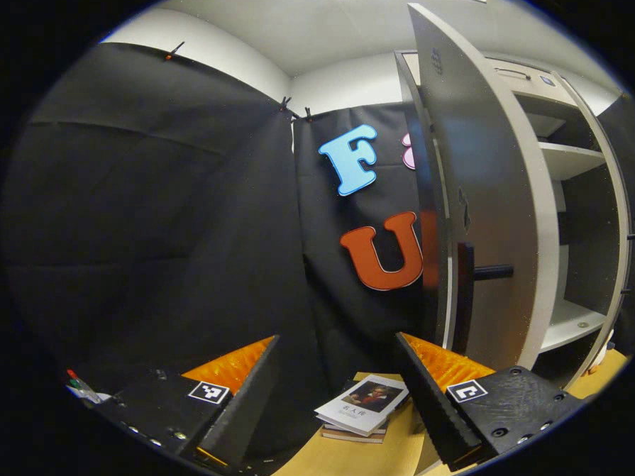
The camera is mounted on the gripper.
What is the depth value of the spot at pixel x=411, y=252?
about 83.4 cm

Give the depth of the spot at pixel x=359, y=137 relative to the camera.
about 90.4 cm

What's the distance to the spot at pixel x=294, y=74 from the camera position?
about 154.6 cm

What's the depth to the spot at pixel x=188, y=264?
about 54.2 cm

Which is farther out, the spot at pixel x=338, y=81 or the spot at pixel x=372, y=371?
the spot at pixel x=338, y=81

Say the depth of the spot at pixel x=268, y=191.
about 82.3 cm

